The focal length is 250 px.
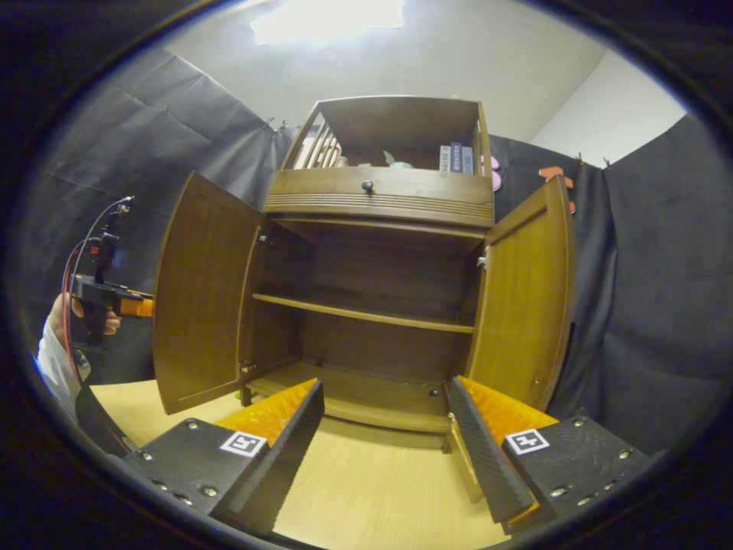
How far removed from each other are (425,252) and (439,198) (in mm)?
337

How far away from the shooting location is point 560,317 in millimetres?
173

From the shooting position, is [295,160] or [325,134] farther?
[325,134]

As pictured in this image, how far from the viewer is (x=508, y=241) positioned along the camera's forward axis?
0.350 m

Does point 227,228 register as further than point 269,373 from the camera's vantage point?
No

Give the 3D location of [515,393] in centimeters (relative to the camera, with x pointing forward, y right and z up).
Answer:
(22.3, 17.8, -16.4)

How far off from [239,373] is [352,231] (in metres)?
0.519

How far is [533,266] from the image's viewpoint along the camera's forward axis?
0.251 metres

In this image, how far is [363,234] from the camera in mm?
649

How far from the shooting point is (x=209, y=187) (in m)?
0.388

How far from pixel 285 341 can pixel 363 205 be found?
0.547 metres

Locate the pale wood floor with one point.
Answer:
[370, 489]

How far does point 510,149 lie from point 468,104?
45.6 cm

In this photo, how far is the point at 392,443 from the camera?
0.490 meters

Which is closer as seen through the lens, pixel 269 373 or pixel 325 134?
pixel 269 373

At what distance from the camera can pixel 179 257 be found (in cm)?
35.1

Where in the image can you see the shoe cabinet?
(378,305)

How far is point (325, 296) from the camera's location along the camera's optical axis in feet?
2.845

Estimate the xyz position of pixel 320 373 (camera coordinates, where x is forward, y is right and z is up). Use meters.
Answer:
(0.775, -0.166, -0.382)
